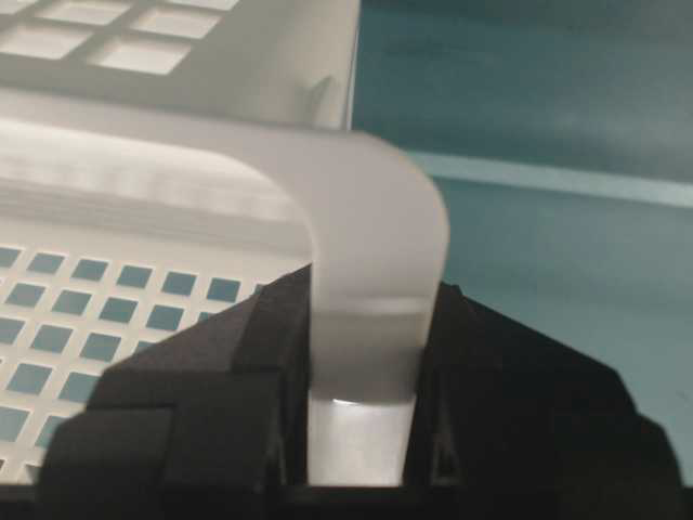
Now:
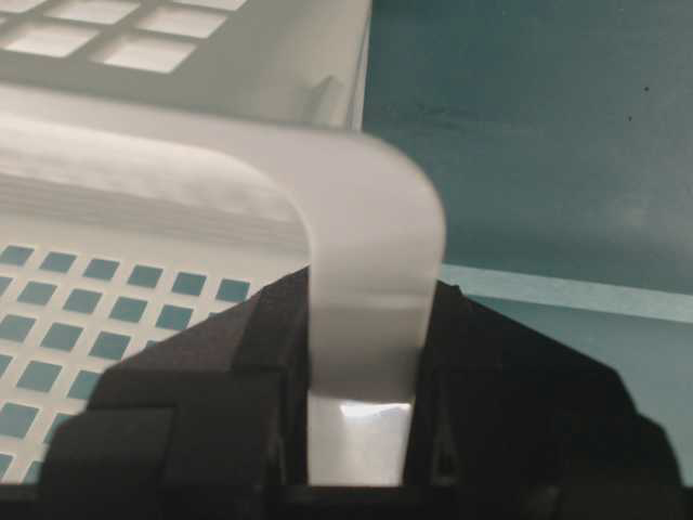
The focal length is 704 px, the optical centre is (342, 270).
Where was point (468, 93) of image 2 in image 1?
[453, 28]
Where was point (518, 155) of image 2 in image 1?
[486, 72]
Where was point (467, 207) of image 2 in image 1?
[453, 109]
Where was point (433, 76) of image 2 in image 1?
[431, 17]
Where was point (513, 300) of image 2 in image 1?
[485, 180]
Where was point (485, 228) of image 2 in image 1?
[466, 125]
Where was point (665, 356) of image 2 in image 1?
[591, 223]
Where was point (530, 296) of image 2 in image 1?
[496, 176]
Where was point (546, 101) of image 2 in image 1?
[504, 34]
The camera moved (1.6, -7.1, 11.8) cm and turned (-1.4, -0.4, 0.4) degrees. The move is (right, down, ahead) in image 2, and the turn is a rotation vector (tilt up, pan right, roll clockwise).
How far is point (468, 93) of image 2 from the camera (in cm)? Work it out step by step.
Match in image 1: (453, 28)
Lens distortion: small
Corrected for the turn = (453, 28) rotated by (1.4, 0.4, -0.4) degrees = (457, 8)
Parallax in y = 8 − 93 = -85 px
Pixels from centre = 8 − 270 = -262 px
Depth = (focal length × move down − pixels from centre × move ahead) ÷ parallax = (704 × (-7.1) − (-262) × 11.8) ÷ (-85) = (-4998.4 − (-3091.6)) ÷ (-85) = -1906.8 ÷ (-85) = 22.4 cm
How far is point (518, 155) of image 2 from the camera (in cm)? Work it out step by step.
Match in image 1: (486, 72)
Lens distortion: small
Corrected for the turn = (486, 72) rotated by (1.4, 0.4, -0.4) degrees = (491, 52)
Parallax in y = 52 − 155 = -103 px
Pixels from centre = 52 − 270 = -218 px
Depth = (focal length × move down − pixels from centre × move ahead) ÷ parallax = (704 × (-7.1) − (-218) × 11.8) ÷ (-103) = (-4998.4 − (-2572.4)) ÷ (-103) = -2426 ÷ (-103) = 23.6 cm
